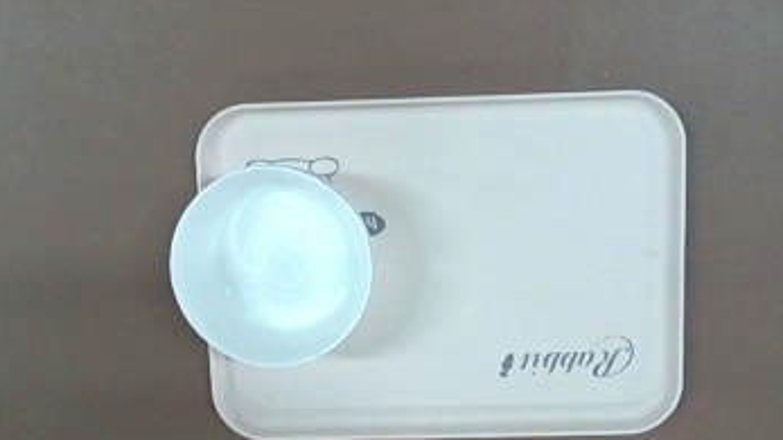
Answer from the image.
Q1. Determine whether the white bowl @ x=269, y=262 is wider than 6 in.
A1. No.

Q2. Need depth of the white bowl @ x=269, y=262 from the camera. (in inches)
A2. Approximately 21.7 in.

